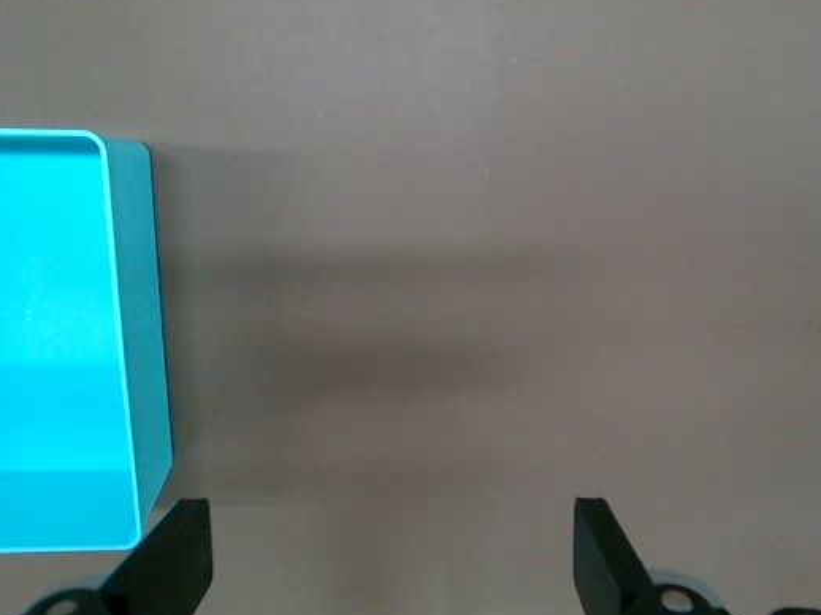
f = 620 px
Tell me how far the end effector's fingertips are from the tray at x=140, y=365. Measure in cm.
=> About 38.4 cm from the tray at x=140, y=365.
